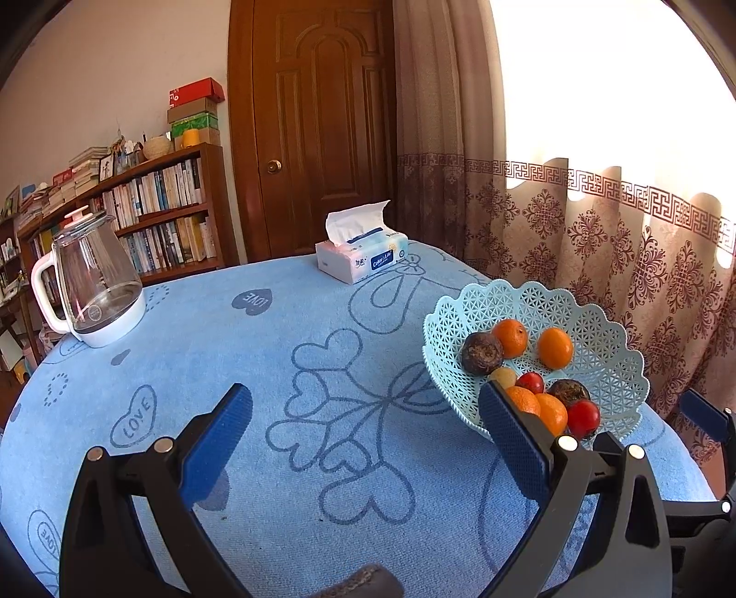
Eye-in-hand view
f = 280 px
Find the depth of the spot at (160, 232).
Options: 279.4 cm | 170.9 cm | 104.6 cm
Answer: 104.6 cm
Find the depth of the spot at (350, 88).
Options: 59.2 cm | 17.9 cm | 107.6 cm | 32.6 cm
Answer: 107.6 cm
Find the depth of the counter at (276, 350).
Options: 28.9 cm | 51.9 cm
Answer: 28.9 cm
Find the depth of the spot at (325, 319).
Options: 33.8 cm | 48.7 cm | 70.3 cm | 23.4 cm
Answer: 33.8 cm
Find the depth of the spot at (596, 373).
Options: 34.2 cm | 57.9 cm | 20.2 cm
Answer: 20.2 cm
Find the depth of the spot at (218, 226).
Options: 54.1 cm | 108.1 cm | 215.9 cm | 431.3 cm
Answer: 108.1 cm
